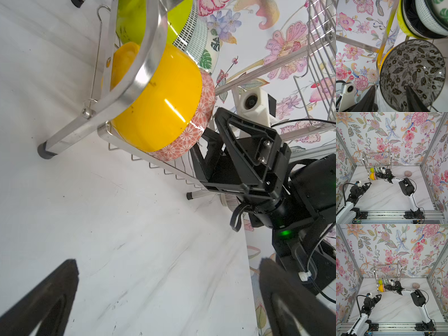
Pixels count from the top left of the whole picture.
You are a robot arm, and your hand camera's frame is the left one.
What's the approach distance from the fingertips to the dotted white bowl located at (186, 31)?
roughly 21.7 cm
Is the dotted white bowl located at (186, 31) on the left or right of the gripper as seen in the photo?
right
